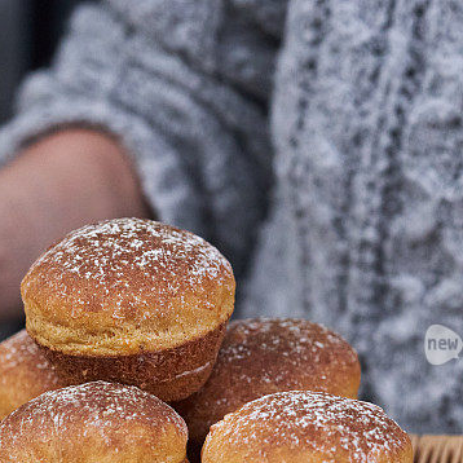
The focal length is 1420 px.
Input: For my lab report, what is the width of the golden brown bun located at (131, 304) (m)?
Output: Approximately 0.09 m.
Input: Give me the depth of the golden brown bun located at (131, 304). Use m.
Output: Approximately 0.58 m.
